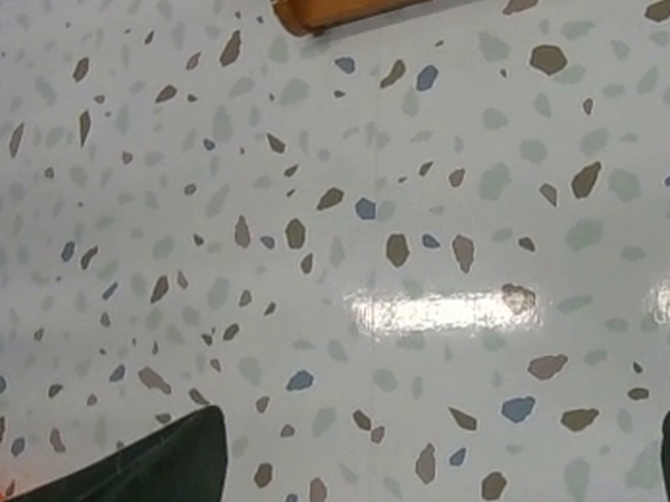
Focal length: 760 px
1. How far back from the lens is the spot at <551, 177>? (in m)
0.385 metres
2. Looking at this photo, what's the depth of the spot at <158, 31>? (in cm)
56.2 centimetres
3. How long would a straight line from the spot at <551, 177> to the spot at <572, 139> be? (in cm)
2.2 centimetres
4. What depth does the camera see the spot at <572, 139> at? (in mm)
383 millimetres
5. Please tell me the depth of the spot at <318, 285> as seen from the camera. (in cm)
45.2 centimetres
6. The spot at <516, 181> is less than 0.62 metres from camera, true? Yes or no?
Yes
